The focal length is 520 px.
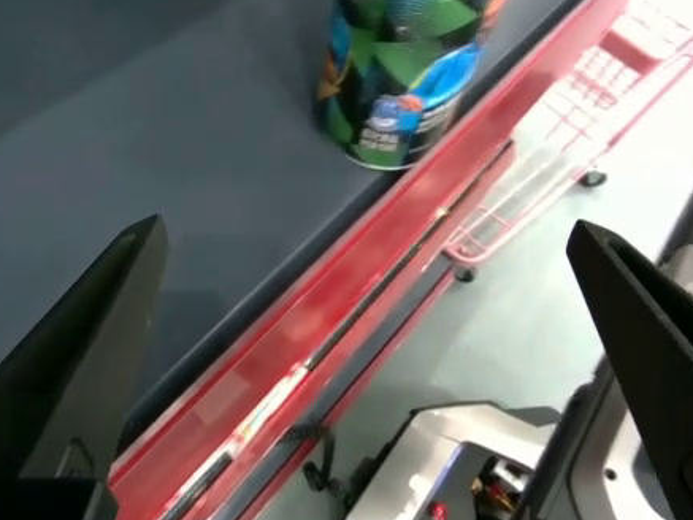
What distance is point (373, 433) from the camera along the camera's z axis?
3.640 feet

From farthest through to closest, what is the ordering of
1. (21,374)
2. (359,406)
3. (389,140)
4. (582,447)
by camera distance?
(359,406) > (582,447) > (389,140) > (21,374)

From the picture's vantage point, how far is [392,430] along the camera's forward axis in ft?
3.68

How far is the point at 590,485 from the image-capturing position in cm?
34.5

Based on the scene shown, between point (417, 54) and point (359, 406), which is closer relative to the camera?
point (417, 54)

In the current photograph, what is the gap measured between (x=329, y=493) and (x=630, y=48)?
0.88 meters

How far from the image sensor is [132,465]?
181 mm

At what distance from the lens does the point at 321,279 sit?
0.758 feet

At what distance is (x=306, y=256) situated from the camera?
0.23m

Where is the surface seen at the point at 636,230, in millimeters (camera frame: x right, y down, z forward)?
(810, -82, 1473)

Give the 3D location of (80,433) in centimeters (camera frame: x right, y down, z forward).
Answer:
(-4.3, 2.8, 8.2)

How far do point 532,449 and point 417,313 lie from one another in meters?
0.37

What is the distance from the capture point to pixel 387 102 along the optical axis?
0.703 feet

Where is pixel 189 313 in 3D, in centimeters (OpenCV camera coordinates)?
(-6.3, 2.2, 20.9)

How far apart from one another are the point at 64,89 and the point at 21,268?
0.322ft

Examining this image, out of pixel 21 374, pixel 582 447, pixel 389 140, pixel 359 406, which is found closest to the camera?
pixel 21 374

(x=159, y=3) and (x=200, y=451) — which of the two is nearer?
(x=200, y=451)

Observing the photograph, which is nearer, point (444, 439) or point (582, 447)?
point (582, 447)

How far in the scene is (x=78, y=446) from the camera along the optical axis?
0.268 feet

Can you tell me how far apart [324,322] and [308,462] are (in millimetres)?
838

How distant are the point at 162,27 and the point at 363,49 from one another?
0.462ft

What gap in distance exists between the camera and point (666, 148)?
5.251ft

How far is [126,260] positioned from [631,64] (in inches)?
29.58
